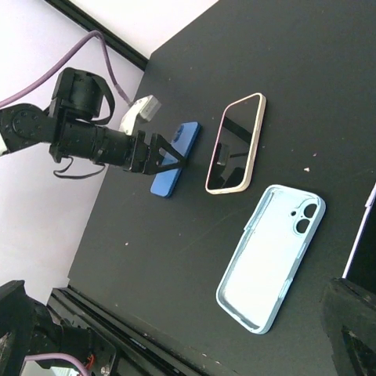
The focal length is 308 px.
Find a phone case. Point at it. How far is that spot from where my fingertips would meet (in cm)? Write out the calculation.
Where the fingertips would meet: at (177, 295), depth ≈ 9.6 cm
Phone case: at (271, 257), depth ≈ 32.5 cm
Ahead = object depth - fingertip depth = 32.5 - 9.6 = 22.9 cm
Right of the fingertips ≈ 10.7 cm
Down from the fingertips ≈ 3.9 cm
Distance = √(ahead² + right² + down²) = √(22.9² + 10.7² + 3.9²) = 25.6 cm
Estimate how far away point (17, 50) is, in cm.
78.5
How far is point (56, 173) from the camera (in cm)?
82.3
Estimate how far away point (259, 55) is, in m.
0.49
